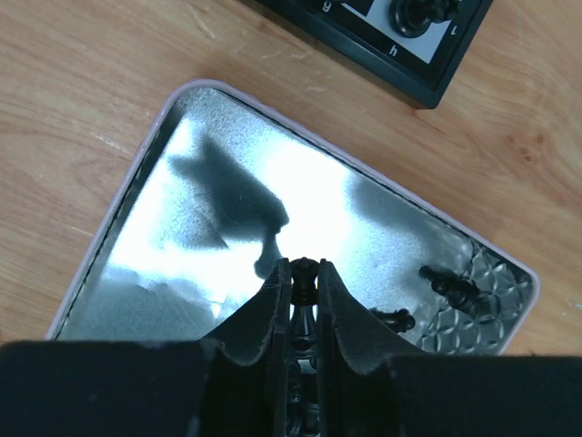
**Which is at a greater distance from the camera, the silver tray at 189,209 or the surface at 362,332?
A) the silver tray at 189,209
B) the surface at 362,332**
A) the silver tray at 189,209

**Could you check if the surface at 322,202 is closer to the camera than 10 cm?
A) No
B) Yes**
A) No

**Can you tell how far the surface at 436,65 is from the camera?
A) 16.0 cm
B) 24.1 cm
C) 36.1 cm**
A) 16.0 cm

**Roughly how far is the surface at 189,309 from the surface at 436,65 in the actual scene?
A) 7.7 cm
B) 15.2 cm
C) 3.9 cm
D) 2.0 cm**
B) 15.2 cm

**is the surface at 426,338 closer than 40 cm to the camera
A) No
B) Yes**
B) Yes

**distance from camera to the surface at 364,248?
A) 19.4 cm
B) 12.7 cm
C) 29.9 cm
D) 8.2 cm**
A) 19.4 cm

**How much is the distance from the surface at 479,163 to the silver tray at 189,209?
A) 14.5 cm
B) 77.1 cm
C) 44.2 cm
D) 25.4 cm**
A) 14.5 cm

